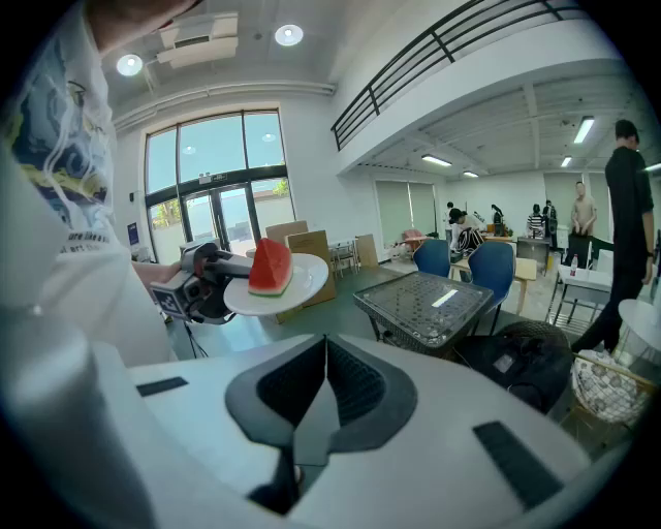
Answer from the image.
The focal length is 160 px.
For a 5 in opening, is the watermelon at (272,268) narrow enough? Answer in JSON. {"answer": true}
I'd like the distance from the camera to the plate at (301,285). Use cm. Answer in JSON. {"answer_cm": 19.4}
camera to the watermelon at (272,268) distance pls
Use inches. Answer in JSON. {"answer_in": 7.3}
